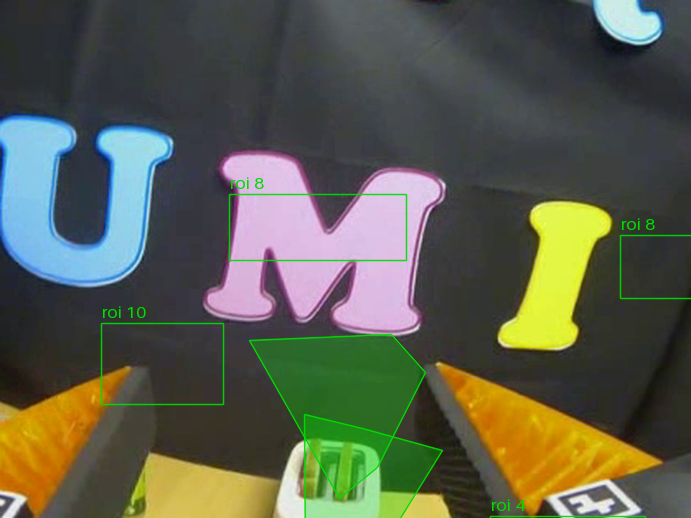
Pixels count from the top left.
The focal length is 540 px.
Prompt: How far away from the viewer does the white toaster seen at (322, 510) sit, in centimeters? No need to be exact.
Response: Roughly 58 cm.

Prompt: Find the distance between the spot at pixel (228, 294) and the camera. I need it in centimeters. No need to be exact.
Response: Roughly 85 cm.

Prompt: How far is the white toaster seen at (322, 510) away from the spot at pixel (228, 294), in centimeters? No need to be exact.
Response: Roughly 42 cm.

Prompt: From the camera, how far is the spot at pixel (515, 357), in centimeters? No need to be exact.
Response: Roughly 90 cm.

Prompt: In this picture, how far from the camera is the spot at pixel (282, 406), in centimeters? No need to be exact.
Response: Roughly 89 cm.

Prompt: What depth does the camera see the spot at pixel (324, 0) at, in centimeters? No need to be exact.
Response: Roughly 79 cm.

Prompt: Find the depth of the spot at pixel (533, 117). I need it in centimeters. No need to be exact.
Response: Roughly 84 cm.

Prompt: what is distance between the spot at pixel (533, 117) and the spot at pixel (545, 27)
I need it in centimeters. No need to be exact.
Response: Roughly 19 cm.

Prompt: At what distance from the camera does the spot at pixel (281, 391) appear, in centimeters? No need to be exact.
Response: Roughly 89 cm.

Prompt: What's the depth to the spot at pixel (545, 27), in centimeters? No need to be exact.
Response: Roughly 82 cm.

